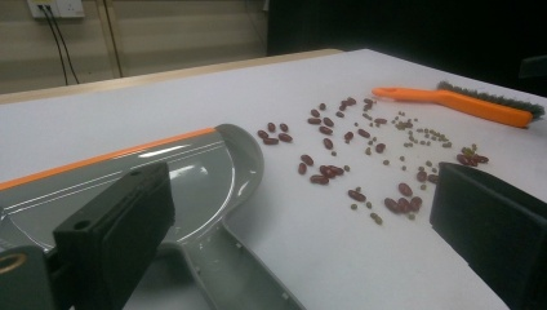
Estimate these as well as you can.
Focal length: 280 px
Query: Determine whether the surface at (x=93, y=63) or the surface at (x=332, y=213) is closer to the camera.
Result: the surface at (x=332, y=213)
Query: Estimate how far from the lens the surface at (x=115, y=253) is.
Result: about 2.5in
Query: What's the range from the camera to the surface at (x=418, y=123)?
Result: about 14.1in
Query: What is the Euclidean distance between the surface at (x=252, y=217) and the surface at (x=115, y=253)?
Result: about 5.6in
Query: Please tell me the depth of the surface at (x=457, y=293) as seen from the camera.
Result: about 6.5in
